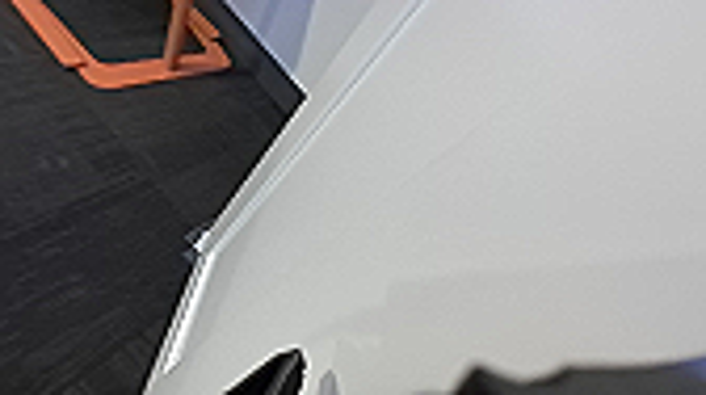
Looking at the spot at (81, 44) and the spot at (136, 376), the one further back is the spot at (81, 44).
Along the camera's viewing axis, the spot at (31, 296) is twenty-four inches out.
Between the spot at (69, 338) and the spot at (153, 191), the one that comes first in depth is the spot at (69, 338).
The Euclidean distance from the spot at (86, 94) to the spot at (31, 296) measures eighteen inches.
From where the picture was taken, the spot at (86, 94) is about thirty-two inches away.
